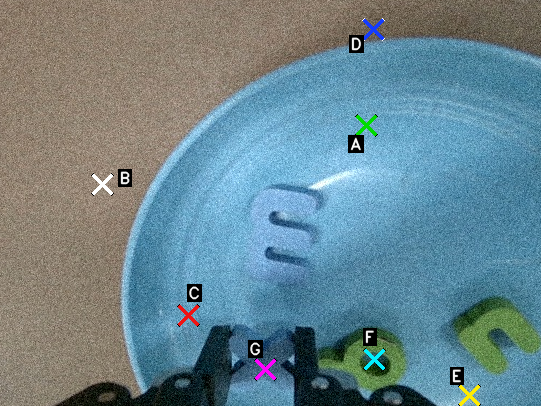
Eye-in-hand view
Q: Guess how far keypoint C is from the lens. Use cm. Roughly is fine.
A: 17 cm
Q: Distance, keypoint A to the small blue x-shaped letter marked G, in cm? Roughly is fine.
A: 9 cm
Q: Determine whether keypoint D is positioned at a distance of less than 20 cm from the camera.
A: Yes
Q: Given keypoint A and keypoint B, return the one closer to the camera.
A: Keypoint A
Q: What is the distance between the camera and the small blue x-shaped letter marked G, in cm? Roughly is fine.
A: 15 cm
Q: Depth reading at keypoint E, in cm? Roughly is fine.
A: 16 cm
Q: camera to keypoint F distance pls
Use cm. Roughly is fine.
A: 17 cm
